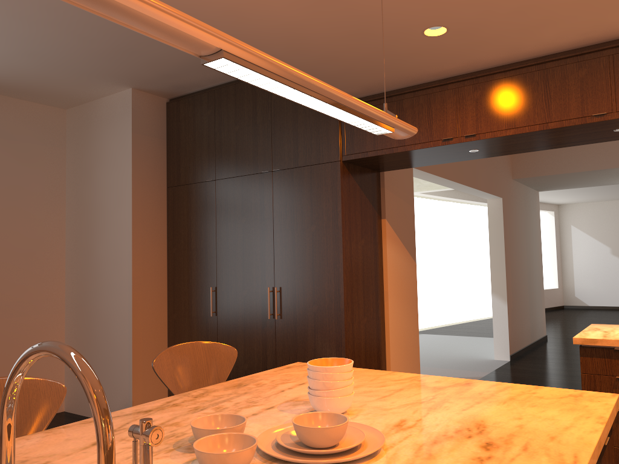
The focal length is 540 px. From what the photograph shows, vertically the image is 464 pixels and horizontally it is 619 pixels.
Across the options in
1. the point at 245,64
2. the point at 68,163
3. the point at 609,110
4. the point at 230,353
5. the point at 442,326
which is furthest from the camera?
the point at 442,326

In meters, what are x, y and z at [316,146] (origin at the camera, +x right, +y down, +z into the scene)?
(0.05, -0.66, 4.13)

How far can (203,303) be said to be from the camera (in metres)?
4.75

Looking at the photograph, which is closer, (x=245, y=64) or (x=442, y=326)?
(x=245, y=64)

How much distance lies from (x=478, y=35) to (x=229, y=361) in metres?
2.16

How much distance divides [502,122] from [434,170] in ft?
6.87

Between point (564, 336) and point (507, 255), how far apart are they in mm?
3110

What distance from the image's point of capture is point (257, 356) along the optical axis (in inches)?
172

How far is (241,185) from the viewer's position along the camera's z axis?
455 centimetres

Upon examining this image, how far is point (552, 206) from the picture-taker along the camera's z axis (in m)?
15.4

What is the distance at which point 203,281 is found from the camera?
4.76 meters

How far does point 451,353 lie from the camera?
8061 millimetres

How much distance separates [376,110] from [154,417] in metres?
1.19

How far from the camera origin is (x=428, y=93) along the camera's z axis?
3641 millimetres

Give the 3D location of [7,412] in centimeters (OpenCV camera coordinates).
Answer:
(-43, 26, 77)

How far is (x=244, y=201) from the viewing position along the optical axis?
14.8 feet

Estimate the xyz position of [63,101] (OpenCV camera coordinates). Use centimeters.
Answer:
(-237, -126, 516)

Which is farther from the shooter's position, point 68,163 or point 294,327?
point 68,163

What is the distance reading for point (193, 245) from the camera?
4.85 m

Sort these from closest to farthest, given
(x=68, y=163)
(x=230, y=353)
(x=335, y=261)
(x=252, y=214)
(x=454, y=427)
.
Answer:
(x=454, y=427)
(x=230, y=353)
(x=335, y=261)
(x=252, y=214)
(x=68, y=163)

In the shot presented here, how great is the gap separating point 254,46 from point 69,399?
3988 mm

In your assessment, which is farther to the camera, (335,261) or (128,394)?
(128,394)

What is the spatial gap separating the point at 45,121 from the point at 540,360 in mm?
6716
